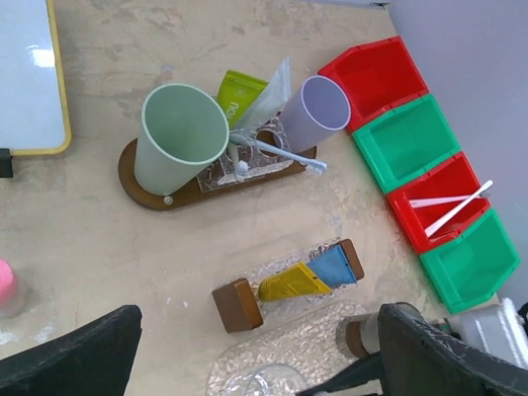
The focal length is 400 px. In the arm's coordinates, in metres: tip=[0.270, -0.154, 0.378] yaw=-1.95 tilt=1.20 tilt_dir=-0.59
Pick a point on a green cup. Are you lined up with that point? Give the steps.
Green cup: at (184, 126)
Spot straight below the gripper: (123, 353)
Offset right in the image ≈ 0.024 m
Offset up in the image ≈ 0.245 m
Image right, in the arm's axes = (cos(yaw), sin(yaw)) = (cos(-1.95), sin(-1.95)) = (-0.370, -0.929)
Image up, in the arm's axes = (-sin(yaw), cos(yaw)) = (0.929, -0.370)
Move = offset right × image right + offset up × image up = 0.024 × (-0.370, -0.929) + 0.245 × (0.929, -0.370) = (0.219, -0.113) m
Goal = tip + move = (0.270, -0.154) + (0.219, -0.113) = (0.489, -0.267) m
Length of the move = √(0.219² + (-0.113)²) = 0.246 m
Lined up (within 0.02 m)? 0.246 ≥ 0.02, so no
